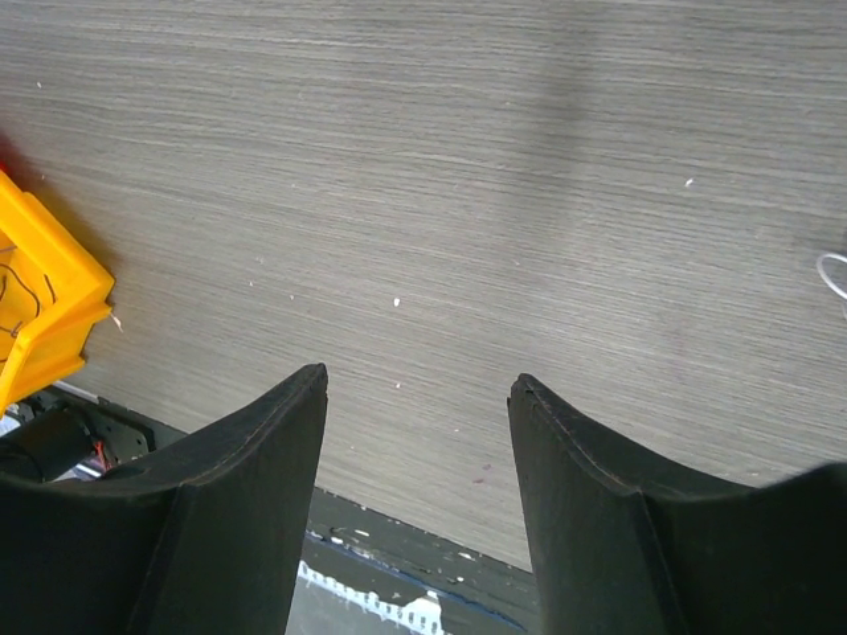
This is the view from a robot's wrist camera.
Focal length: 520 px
how far is the yellow plastic bin at (33, 257) off the gripper centerline, left or right?
A) 289 millimeters to the right
B) 289 millimeters to the left
B
Robot, how far forward along the gripper's pointing direction is the yellow plastic bin at (33, 257) from your fingertips?
A) 138 millimeters
B) 195 millimeters
C) 97 millimeters
B
